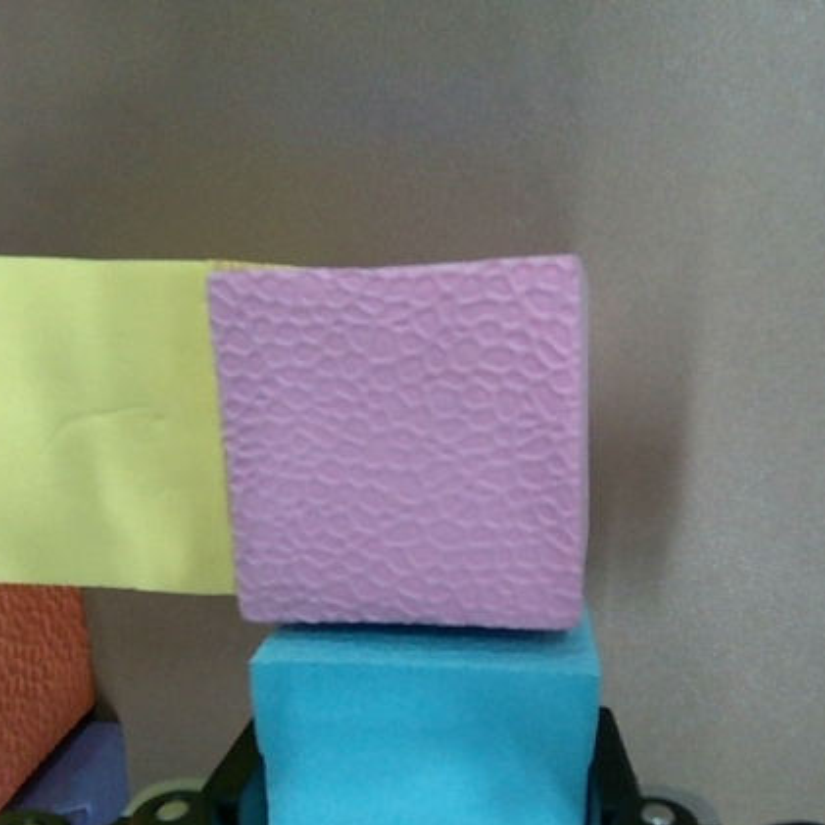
how far r the fingers from the blue cube at (424, 775)
[a] 3.5 centimeters
[b] 2.0 centimeters
[c] 6.0 centimeters
[d] 1.2 centimeters
-> a
